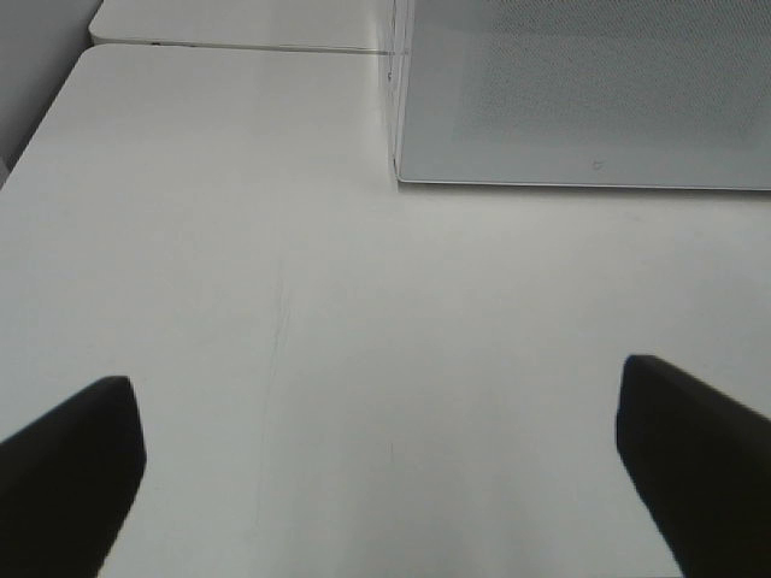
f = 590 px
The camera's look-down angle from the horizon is 50°.
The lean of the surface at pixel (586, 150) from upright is 1°.
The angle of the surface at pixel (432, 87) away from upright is 0°.
